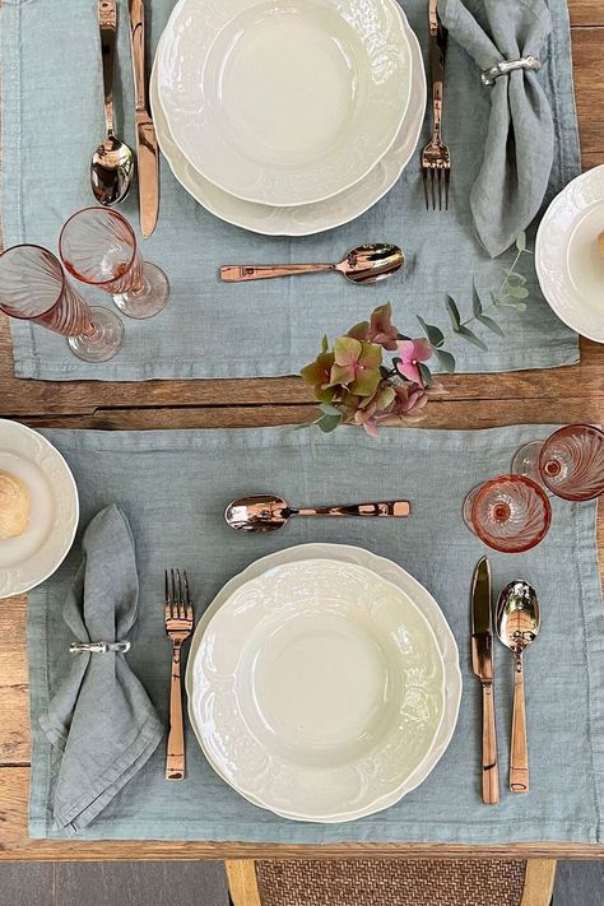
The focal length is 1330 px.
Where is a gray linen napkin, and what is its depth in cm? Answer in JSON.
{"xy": [101, 682], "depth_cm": 124.3}
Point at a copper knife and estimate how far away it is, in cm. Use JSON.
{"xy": [484, 672], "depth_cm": 125.7}
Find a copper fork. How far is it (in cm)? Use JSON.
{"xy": [177, 639], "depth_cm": 127.2}
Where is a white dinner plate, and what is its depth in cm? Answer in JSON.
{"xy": [309, 212], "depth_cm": 128.9}
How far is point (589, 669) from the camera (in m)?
1.27
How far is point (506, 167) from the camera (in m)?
1.29
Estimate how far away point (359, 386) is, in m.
1.03
